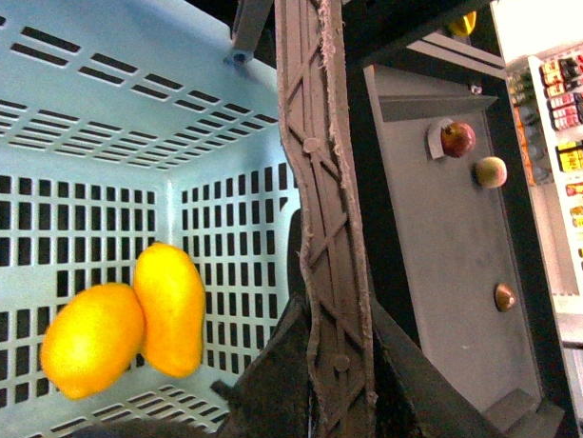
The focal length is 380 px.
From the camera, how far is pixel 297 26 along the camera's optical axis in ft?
0.27

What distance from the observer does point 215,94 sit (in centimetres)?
23.6

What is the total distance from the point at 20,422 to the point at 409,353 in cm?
32.3

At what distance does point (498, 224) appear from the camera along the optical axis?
3.602 feet

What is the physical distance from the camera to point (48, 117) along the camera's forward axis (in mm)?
244

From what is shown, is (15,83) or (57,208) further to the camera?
(57,208)

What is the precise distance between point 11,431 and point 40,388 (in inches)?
1.18

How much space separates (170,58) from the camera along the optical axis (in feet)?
0.65

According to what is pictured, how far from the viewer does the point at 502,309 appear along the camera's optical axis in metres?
0.99

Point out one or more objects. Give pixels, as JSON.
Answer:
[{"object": "packets", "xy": [571, 78]}]

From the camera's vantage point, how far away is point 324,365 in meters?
0.07

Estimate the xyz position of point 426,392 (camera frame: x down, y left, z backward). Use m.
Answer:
(0.029, -0.023, -0.063)

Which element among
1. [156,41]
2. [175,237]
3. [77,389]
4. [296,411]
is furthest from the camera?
[175,237]

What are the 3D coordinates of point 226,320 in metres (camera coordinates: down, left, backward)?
(0.090, 0.057, -0.335)

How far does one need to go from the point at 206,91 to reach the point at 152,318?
0.20 m

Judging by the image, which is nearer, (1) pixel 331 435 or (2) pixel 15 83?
(1) pixel 331 435

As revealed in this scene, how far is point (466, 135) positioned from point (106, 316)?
2.681 ft

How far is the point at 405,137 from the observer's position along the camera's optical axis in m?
0.80
